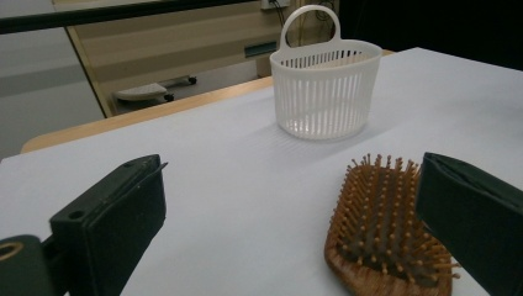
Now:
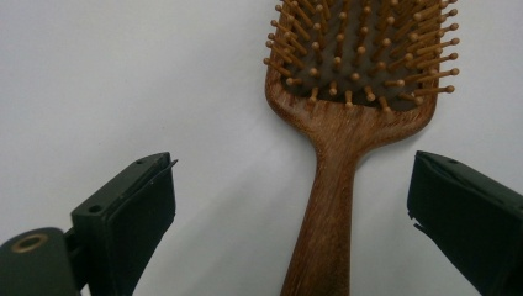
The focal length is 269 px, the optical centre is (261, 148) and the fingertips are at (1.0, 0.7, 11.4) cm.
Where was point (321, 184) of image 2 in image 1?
out of view
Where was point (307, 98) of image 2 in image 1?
[355, 261]
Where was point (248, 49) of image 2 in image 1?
[312, 223]
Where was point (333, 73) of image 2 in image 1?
[373, 249]
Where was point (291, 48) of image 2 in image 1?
[345, 227]
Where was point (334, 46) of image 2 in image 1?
[374, 231]
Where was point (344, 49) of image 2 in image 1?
[381, 235]
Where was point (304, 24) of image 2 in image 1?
[354, 214]
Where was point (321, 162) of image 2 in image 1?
out of view
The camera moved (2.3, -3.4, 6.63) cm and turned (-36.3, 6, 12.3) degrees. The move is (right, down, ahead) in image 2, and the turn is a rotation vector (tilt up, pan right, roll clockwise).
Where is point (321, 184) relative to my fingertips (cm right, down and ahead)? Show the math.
In image 1: out of view, so can't triangulate
Depth by eye ≈ 11.6 cm
Right of the camera = (x - centre x) × depth / focal length = (321 - 261) × 11.6 / 269 = 2.6 cm
Down from the camera = (y - centre y) × depth / focal length = (184 - 148) × 11.6 / 269 = 1.6 cm
From the fingertips = (right, down, depth) - fingertips = (2.6, 1.6, 11.6) - (1.0, 0.7, 11.4) = (1.6, 0.9, 0.2) cm
Would closing now pinch that exact spot? yes
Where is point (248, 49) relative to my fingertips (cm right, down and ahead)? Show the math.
In image 1: (312, 223)
Lens distortion: small
Without the rotation = (312, 223) rotated by (36.3, -6, -12.3) degrees = (280, 37)
Disparity in x = 280 - 248 = 32 px
Pixels from centre = 280 - 261 = 19 px
Depth = (focal length × move right - pixels from centre × move ahead) / disparity = (269 × 2.3 - 19 × 6.63) / 32 = (618.7 - 125.97) / 32 = 492.73 / 32 = 15.4 cm
Right of the camera = (x - centre x) × depth / focal length = (248 - 261) × 15.4 / 269 = -0.7 cm
Down from the camera = (y - centre y) × depth / focal length = (49 - 148) × 15.4 / 269 = -5.7 cm
From the fingertips = (right, down, depth) - fingertips = (-0.7, -5.7, 15.4) - (1.0, 0.7, 11.4) = (-1.7, -6.4, 4.0) cm
Would closing now pinch that exact spot? no
